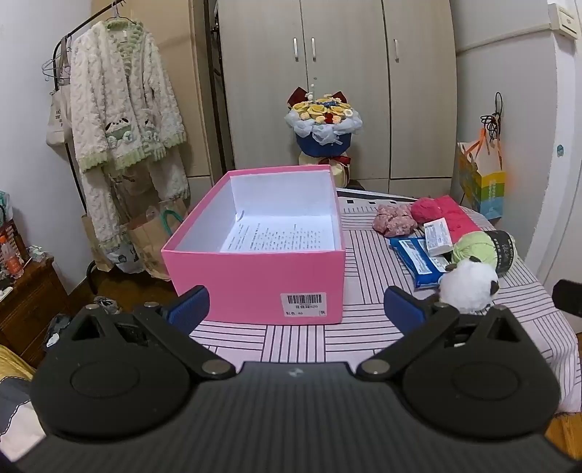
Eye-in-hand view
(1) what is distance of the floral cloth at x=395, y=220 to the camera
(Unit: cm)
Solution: Approximately 46.1 centimeters.
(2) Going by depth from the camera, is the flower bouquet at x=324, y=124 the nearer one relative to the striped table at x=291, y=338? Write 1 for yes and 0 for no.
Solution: 0
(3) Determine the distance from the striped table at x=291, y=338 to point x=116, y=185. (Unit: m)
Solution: It's about 1.540 meters.
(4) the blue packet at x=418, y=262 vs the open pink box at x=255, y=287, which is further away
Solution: The blue packet.
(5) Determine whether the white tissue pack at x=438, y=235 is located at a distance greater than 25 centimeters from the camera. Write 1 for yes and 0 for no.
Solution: 1
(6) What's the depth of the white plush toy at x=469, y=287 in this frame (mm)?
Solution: 274 millimeters, roughly.
